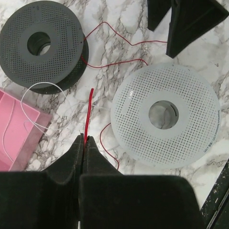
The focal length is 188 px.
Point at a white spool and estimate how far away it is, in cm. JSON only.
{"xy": [140, 124], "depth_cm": 35.5}
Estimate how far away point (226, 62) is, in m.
0.40
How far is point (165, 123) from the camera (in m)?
0.41
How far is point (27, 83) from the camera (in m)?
0.40
